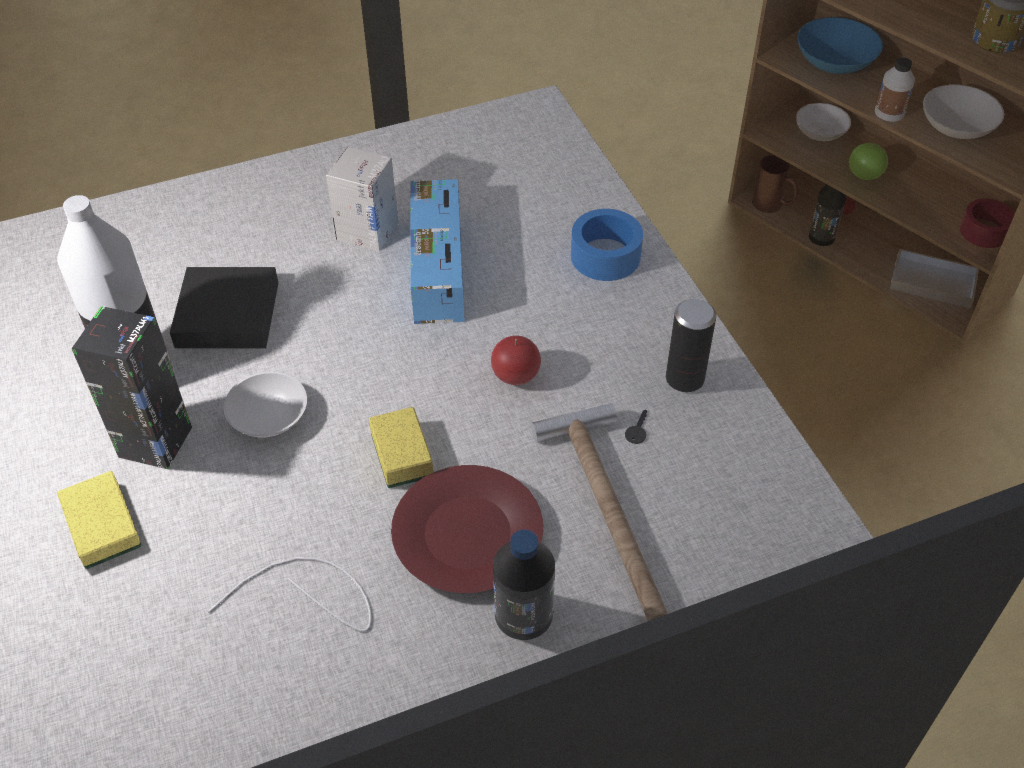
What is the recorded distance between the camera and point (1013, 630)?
209.3 centimetres

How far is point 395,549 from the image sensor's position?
143.0 centimetres

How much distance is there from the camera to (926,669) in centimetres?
130.9

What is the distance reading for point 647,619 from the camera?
53.99 inches

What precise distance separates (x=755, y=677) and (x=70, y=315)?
110.5 centimetres

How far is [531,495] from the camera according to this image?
1480 mm

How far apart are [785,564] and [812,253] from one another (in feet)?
4.664

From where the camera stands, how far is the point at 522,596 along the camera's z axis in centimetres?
129.4

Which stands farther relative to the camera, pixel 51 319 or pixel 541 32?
pixel 541 32

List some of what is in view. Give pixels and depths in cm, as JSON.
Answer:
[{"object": "box", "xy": [436, 252], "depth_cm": 168.4}, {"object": "key", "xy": [637, 431], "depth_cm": 156.1}]

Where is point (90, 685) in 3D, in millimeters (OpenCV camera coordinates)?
(-473, 338, 1336)

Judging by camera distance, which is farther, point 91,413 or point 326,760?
point 91,413

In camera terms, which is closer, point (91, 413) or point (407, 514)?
point (407, 514)

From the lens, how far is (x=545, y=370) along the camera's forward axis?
1634 mm

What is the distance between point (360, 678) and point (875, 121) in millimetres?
1615

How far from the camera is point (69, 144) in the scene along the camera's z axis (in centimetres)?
297.5

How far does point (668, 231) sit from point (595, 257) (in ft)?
3.568

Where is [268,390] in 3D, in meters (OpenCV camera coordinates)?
(-0.327, 0.009, 1.600)
